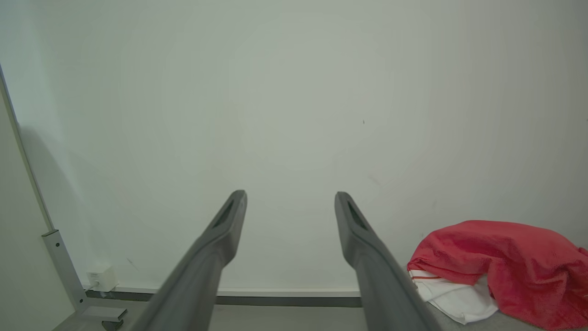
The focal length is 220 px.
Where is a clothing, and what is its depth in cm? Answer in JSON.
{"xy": [496, 257], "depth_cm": 28.9}
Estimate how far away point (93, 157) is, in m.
0.747
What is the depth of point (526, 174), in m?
0.555
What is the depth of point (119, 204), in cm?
78.1
